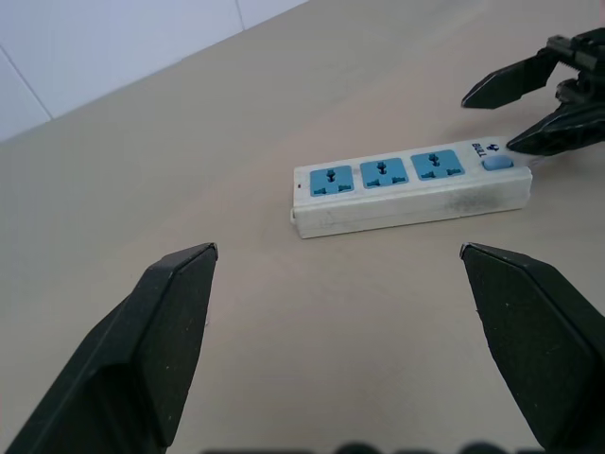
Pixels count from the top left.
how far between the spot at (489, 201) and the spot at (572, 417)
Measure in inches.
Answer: about 9.5 inches
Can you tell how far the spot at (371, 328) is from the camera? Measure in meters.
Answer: about 0.235 meters
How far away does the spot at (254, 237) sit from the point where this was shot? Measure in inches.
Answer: about 12.2 inches
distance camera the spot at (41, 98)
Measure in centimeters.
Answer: about 53.9 centimeters
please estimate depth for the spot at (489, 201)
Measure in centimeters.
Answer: about 27.7 centimeters
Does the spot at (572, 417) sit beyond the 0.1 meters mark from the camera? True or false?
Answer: false
